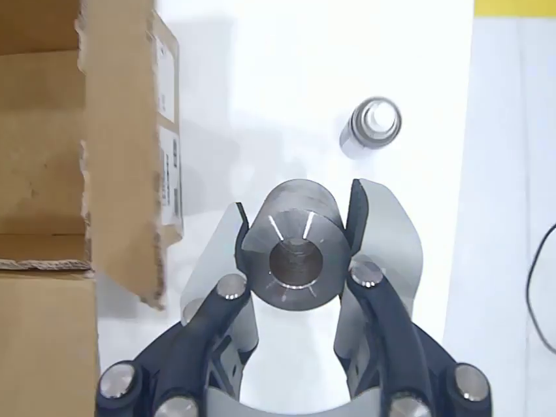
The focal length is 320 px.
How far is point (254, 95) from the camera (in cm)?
36.9
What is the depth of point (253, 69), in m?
0.37
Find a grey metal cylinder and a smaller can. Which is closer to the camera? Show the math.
Grey metal cylinder: at (295, 265), depth ≈ 10.9 cm
Smaller can: at (372, 125), depth ≈ 26.8 cm
Depths: 10.9 < 26.8
Closer: grey metal cylinder
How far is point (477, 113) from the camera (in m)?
0.96
